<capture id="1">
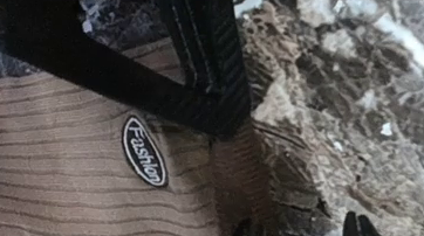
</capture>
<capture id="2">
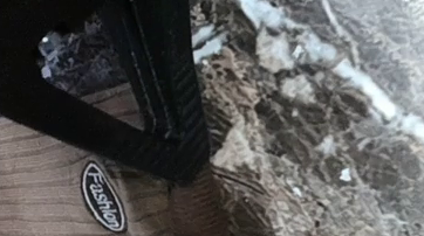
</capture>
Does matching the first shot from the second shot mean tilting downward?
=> yes
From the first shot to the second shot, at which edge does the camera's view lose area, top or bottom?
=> bottom
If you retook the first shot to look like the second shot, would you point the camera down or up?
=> up
